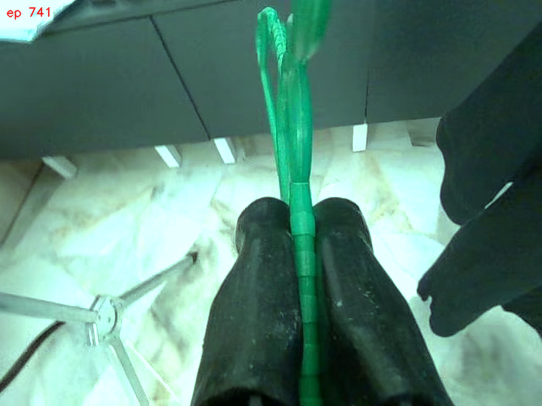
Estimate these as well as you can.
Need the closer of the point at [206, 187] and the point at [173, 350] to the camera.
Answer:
point at [173, 350]
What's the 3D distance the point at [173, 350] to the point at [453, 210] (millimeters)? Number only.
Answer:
730
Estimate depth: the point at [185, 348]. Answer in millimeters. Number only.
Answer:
828
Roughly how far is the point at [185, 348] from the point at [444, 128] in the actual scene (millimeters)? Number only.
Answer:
748
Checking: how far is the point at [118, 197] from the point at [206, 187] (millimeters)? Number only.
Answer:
302
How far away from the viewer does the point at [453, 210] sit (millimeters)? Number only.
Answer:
362
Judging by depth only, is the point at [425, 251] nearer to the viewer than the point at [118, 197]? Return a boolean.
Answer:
True
